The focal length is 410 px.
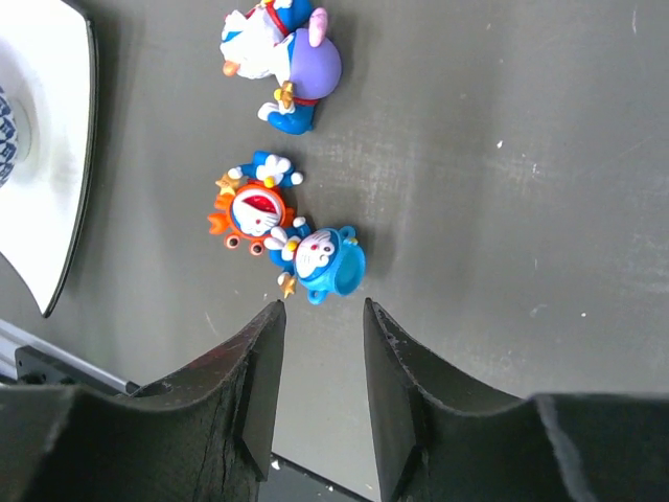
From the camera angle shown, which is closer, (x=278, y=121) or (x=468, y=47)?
(x=468, y=47)

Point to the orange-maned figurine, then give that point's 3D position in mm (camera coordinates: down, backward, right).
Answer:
[256, 212], at (-20, -193, -36)

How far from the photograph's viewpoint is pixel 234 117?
8.56 inches

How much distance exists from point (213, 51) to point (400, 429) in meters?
0.213

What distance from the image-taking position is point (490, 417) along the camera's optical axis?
0.041 meters

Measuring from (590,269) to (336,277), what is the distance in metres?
0.098

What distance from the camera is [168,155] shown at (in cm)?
24.7

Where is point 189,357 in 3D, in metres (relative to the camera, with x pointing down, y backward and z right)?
(0.069, -0.275, -0.097)

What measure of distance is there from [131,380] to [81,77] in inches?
8.48

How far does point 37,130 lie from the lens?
28.7cm

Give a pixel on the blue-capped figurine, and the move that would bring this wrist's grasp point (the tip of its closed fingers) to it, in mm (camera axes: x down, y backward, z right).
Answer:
[326,261], offset (-17, -26, 0)

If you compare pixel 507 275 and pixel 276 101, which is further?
pixel 276 101

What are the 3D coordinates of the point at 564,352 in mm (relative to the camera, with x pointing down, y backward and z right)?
(39, -162, 92)

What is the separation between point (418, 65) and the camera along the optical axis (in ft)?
0.549

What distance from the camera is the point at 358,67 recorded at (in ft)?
0.590

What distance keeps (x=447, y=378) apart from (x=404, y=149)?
119mm

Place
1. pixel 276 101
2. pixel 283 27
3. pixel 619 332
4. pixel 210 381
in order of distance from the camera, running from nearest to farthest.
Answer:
pixel 210 381
pixel 619 332
pixel 283 27
pixel 276 101

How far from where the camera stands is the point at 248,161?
0.219m

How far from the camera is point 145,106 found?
0.248m
